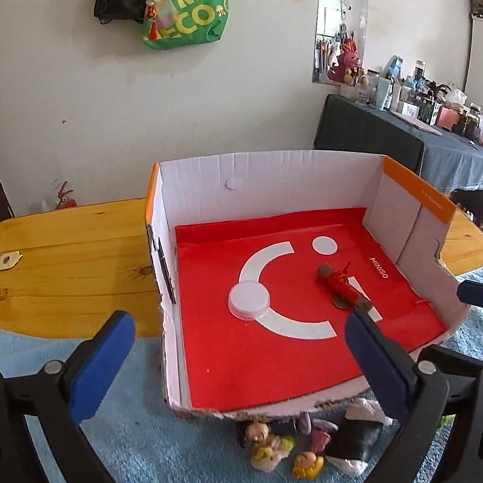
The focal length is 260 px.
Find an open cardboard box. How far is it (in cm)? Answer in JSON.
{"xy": [260, 181], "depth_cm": 28.5}
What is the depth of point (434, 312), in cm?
21.9
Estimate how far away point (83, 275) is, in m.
0.28
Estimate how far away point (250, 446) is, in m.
0.14
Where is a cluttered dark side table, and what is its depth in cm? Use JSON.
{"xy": [431, 143], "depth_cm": 67.4}
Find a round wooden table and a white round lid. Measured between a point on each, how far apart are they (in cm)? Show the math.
Round wooden table: pixel (60, 267), depth ≈ 28.4 cm
White round lid: pixel (248, 299), depth ≈ 23.9 cm
Offset in the image plane ≈ 24.3 cm
Depth offset = 28.4 − 23.9 = 4.5 cm
Total distance = √(offset in the image plane² + depth offset²) = √(24.3² + 4.5²) = 24.7 cm
